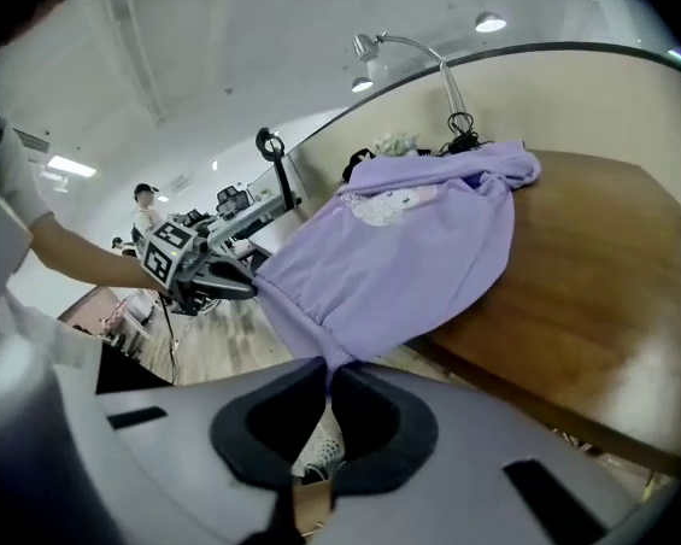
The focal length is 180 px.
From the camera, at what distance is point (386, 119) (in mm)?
544

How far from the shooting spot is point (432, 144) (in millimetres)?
497

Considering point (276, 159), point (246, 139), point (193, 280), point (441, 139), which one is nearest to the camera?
point (193, 280)

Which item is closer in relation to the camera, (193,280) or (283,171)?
(193,280)

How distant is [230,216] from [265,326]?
1.308 metres

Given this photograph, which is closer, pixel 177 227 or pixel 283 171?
pixel 177 227

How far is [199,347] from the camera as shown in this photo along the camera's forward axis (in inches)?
58.56

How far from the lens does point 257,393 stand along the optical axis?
0.060m

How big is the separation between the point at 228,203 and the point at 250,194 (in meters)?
0.392

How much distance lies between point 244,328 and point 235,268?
148.8 cm

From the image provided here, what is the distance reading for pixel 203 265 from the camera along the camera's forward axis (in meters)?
0.259

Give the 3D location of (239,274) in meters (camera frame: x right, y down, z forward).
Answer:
(-0.181, 0.004, 0.298)

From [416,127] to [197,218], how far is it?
10.607ft

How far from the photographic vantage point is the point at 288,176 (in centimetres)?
135.1

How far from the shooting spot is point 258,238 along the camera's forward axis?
1.800ft

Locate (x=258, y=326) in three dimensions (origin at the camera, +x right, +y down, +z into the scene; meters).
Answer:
(-0.716, 0.474, 1.471)

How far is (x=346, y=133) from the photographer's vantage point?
707 mm

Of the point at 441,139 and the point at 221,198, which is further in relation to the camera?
the point at 221,198

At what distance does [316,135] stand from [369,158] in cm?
54.0

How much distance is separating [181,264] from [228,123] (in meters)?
4.870

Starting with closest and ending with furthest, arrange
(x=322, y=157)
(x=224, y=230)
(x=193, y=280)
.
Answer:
1. (x=193, y=280)
2. (x=322, y=157)
3. (x=224, y=230)

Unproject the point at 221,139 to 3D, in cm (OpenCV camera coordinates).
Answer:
(-274.2, -310.3, 314.4)

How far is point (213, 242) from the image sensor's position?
47.70 inches
